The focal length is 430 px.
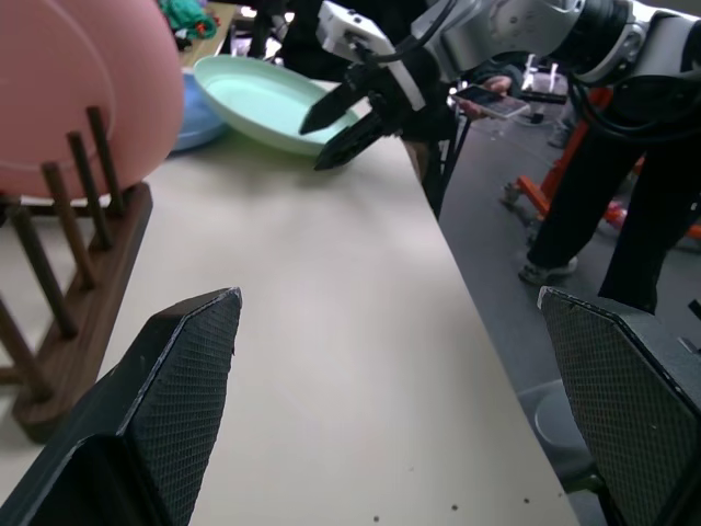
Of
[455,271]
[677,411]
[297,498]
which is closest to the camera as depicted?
[677,411]

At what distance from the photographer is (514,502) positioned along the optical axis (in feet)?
0.66

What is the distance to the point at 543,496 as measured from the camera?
0.20 meters

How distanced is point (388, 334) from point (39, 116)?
0.24 metres

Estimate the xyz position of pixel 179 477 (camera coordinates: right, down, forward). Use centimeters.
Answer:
(-2.7, 3.4, 6.8)

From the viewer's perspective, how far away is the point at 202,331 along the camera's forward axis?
81mm

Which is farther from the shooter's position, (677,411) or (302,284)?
(302,284)

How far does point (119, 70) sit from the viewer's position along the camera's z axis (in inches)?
9.64

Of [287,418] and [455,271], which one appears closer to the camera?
[287,418]

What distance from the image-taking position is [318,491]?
0.19 meters

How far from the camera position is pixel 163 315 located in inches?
3.09

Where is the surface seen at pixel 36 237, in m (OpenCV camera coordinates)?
(-0.130, -0.011, 0.176)

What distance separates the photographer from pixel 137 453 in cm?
5.9

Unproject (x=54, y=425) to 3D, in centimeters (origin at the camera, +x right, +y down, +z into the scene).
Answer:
(-13.4, 7.3, 19.3)

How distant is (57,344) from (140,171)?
0.12m

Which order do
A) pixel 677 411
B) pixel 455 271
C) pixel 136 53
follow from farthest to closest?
pixel 455 271, pixel 136 53, pixel 677 411

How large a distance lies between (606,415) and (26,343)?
215mm

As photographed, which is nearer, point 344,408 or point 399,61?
point 344,408

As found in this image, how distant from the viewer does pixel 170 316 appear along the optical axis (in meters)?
0.08

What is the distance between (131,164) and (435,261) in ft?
0.74

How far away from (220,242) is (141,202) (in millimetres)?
63

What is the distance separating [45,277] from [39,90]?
117 mm

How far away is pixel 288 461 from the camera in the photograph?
0.658ft
